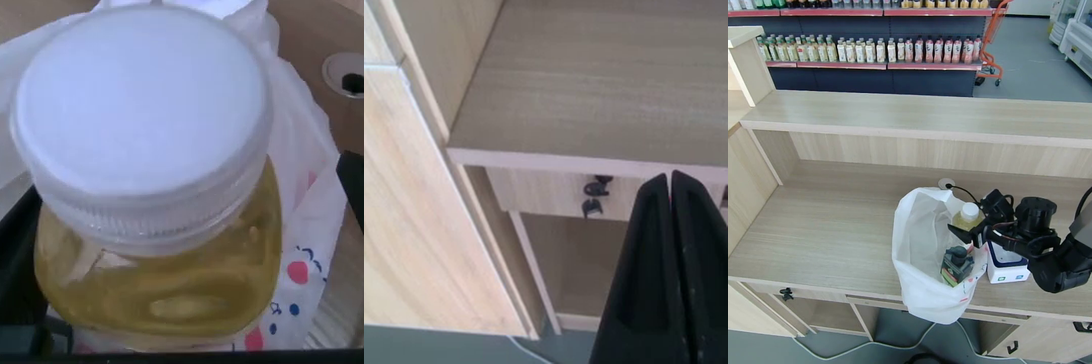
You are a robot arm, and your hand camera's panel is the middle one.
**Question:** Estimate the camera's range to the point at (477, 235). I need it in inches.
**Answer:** 28.1 in

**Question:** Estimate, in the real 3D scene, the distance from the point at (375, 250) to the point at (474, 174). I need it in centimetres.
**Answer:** 26.7 cm

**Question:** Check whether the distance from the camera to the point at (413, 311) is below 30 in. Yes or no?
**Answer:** No

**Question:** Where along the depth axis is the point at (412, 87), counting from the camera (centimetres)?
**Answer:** 49.7 cm

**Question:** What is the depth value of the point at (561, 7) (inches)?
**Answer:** 27.1 in

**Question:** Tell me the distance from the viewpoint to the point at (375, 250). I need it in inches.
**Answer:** 31.3 in

